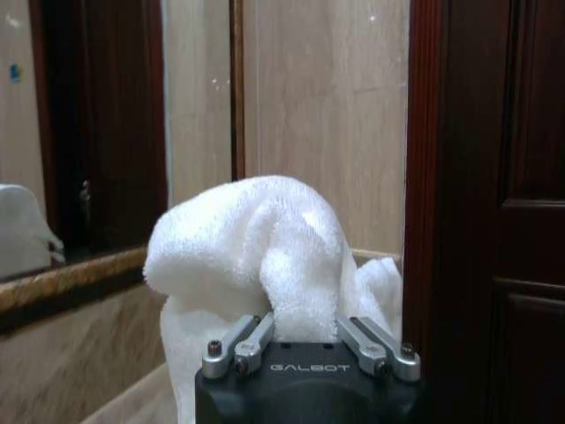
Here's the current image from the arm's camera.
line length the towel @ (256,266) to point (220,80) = 732 mm
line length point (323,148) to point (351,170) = 82 mm
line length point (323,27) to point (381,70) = 167 mm
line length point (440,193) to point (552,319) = 307 mm
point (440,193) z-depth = 630 mm
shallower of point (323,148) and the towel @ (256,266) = the towel @ (256,266)
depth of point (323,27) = 705 mm
